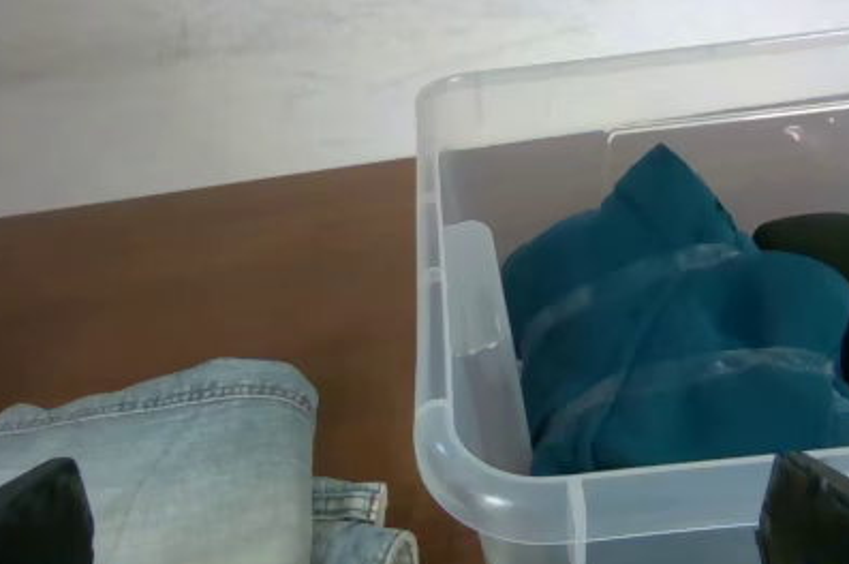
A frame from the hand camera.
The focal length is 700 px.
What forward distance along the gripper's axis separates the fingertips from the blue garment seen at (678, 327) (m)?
about 0.159 metres
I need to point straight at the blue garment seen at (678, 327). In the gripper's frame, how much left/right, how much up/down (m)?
0.097 metres right, 0.075 metres down
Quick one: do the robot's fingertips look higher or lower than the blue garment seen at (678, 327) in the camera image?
lower
